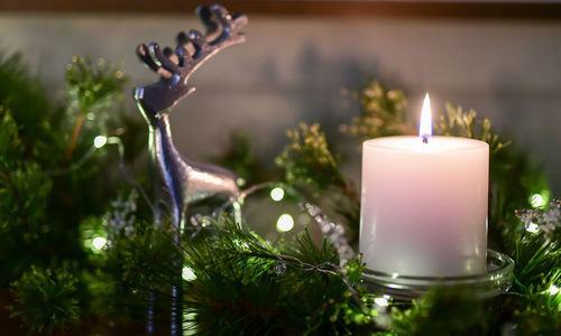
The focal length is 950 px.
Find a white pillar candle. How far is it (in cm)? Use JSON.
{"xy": [425, 205], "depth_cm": 48.0}
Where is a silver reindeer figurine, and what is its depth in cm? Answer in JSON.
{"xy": [166, 94], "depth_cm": 53.3}
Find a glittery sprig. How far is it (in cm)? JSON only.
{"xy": [331, 232], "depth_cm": 48.6}
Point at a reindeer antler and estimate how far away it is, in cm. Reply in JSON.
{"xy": [186, 56], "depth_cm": 53.8}
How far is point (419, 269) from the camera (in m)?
0.48
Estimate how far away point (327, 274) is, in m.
0.49
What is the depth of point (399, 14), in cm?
70.7
